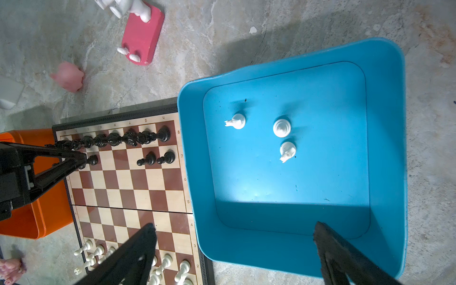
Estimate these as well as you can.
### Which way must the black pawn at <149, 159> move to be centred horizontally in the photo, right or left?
Right

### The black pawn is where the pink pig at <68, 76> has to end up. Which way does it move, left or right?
Right

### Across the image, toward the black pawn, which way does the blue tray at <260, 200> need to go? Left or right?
Left

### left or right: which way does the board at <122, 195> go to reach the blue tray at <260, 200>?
Right

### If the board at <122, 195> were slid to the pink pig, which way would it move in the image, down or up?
Up

